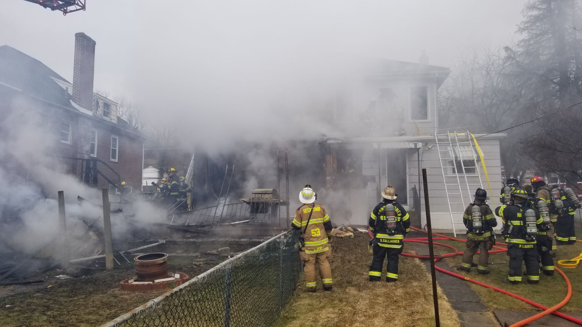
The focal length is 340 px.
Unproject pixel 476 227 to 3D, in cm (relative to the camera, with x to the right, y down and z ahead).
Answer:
(304, 105, 558)

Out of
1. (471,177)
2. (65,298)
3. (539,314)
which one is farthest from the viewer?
(471,177)

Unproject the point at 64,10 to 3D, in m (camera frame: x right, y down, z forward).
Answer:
(-6.88, -4.65, 10.37)

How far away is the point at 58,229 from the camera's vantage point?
674 cm

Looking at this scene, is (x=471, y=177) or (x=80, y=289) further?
(x=471, y=177)

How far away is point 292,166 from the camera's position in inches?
465

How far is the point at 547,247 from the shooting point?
5.40 metres

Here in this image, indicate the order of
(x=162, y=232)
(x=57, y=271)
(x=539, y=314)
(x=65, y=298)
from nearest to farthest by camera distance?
(x=539, y=314), (x=65, y=298), (x=57, y=271), (x=162, y=232)

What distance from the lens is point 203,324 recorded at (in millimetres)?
3824

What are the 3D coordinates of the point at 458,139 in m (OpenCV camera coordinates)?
(5.24, -0.75, 10.70)

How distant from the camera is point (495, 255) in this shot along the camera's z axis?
276 inches

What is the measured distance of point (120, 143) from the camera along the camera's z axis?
17750mm

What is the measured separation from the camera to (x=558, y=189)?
7.88m

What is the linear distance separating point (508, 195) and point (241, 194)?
25.8ft

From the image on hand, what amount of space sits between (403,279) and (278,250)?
224 centimetres

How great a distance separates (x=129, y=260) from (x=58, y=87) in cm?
1133

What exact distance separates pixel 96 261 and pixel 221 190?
5147 millimetres

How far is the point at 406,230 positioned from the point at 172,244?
5.45m

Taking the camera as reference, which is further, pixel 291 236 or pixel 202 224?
pixel 202 224

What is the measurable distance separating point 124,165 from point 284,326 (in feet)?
55.4

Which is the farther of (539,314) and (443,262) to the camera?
(443,262)

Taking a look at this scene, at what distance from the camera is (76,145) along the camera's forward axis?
46.4 feet

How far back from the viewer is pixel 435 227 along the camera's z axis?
10.7m
